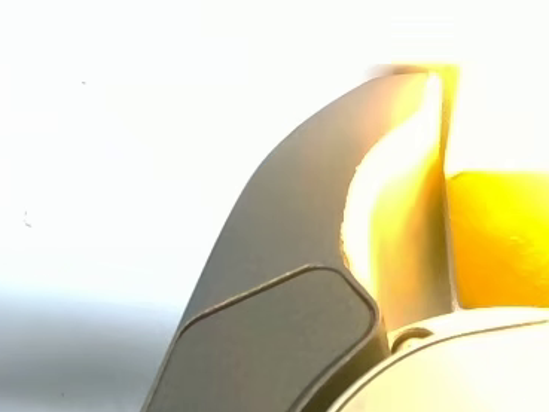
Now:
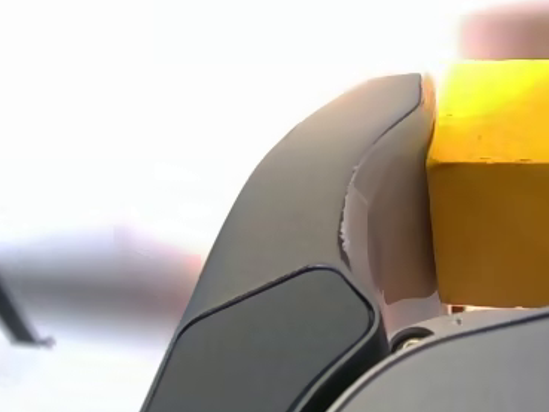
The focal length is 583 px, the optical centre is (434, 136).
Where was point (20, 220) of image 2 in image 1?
out of view
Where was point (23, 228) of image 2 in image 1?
out of view
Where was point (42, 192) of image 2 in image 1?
out of view
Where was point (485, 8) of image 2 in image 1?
hidden
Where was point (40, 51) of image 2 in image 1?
out of view
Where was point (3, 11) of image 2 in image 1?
out of view
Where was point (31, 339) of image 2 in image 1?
out of view
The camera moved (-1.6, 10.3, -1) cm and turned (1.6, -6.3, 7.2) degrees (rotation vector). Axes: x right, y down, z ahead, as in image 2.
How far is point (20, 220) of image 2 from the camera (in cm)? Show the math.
In image 1: out of view, so can't triangulate
Depth by eye ≈ 29.8 cm
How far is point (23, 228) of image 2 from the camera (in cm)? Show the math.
In image 1: out of view, so can't triangulate
Depth by eye ≈ 30.0 cm
